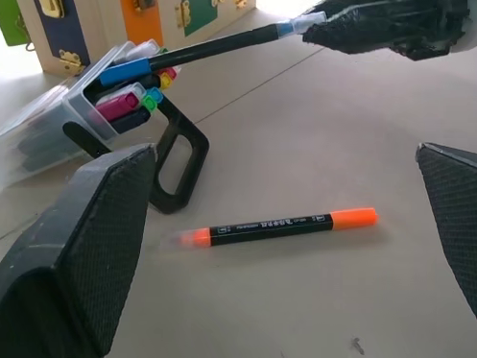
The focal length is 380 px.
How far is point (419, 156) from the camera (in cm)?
10.4
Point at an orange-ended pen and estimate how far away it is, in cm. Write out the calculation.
Location: (351, 219)
Edges: (175, 241), (376, 216)
Size in the image = √((376 - 175)² + (241 - 216)²) = 203 px
Physical size ≈ 13.1 cm
Depth = focal length × physical size / size in the image = 380 × 13.1 / 203 = 24.5 cm
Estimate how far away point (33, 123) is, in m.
0.230
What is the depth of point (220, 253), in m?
0.233
